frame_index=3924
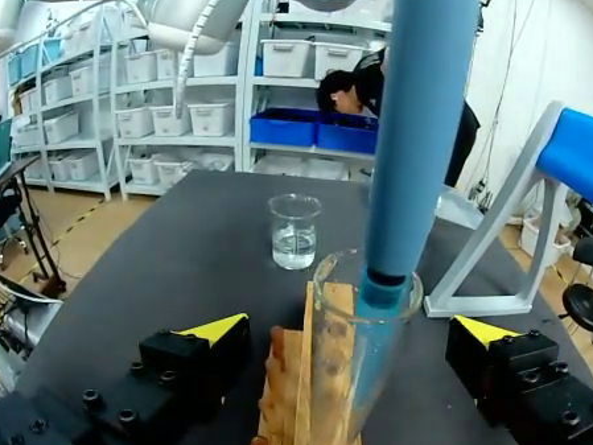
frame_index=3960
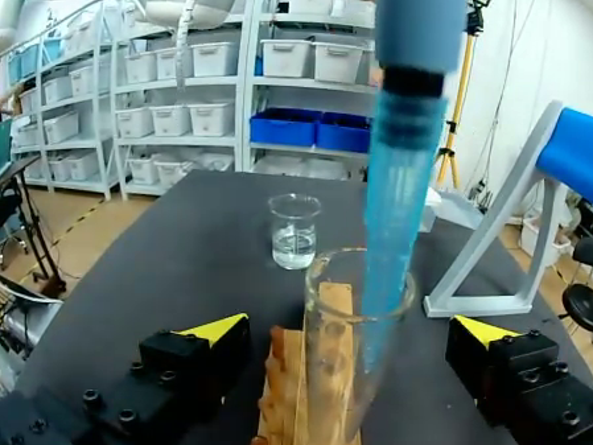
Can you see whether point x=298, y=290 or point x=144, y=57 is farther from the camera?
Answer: point x=144, y=57
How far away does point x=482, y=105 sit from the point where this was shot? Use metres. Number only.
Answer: 1.82
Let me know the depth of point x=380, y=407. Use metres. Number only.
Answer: 0.20
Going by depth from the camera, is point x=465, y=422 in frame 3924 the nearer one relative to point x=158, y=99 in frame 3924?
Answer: Yes.
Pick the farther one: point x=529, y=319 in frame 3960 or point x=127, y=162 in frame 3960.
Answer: point x=127, y=162 in frame 3960
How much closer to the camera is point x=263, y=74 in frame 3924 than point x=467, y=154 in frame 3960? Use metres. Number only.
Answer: 0.47
